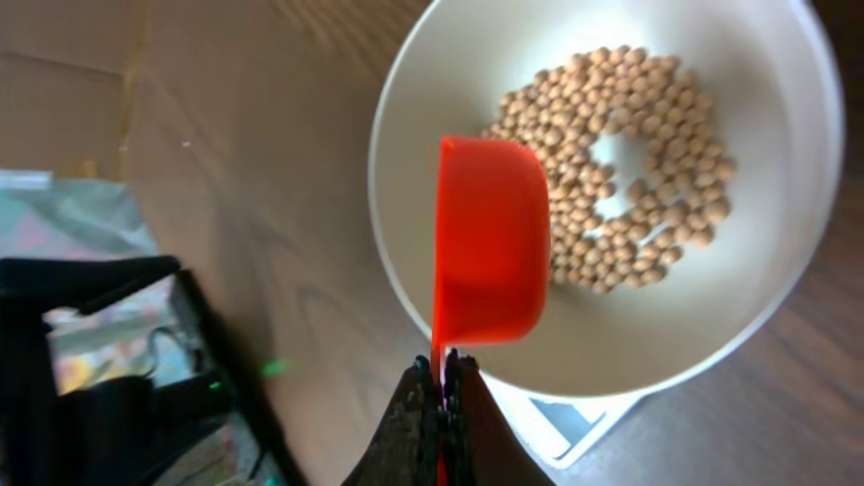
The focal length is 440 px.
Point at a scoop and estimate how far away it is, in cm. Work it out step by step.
Location: (493, 196)
Edges: (488, 344), (496, 141)
Size in the image = √((496 − 488)² + (344 − 141)²) = 203 px
Real size ≈ 4.7 cm
Depth = focal length × real size / size in the image = 440 × 4.7 / 203 = 10.2 cm
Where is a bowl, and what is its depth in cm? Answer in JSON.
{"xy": [618, 343], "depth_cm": 17.0}
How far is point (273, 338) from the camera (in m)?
0.48
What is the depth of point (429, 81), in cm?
20.6
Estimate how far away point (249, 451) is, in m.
0.48
